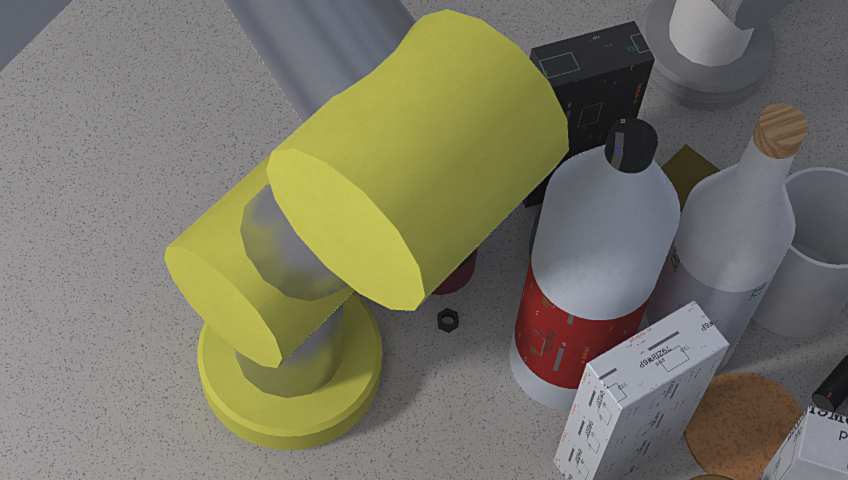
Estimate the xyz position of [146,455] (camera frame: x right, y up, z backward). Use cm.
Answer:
(-20.6, -16.0, -110.3)

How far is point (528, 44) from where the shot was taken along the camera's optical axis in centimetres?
130.9

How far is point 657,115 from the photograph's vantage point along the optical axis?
1278mm

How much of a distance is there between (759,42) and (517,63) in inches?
23.76

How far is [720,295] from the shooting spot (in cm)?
103.1

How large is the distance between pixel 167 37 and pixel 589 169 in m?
0.514

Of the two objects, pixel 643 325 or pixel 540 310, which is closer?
pixel 540 310

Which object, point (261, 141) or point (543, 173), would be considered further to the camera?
point (261, 141)

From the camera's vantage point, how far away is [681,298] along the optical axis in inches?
41.73

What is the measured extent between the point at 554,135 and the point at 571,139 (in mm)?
410

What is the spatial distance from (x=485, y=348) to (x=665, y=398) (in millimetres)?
204

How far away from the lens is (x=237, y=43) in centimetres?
129.4

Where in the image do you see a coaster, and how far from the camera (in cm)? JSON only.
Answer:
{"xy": [740, 425], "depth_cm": 113.4}

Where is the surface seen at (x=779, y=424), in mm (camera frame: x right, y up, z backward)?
(272, -141, -1136)

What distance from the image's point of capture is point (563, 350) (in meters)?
1.052

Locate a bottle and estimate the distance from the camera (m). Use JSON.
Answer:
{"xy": [592, 261], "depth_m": 0.937}

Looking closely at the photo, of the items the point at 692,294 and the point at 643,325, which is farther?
the point at 643,325

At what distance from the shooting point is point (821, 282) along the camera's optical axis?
109.9 cm

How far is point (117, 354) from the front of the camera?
1142 millimetres
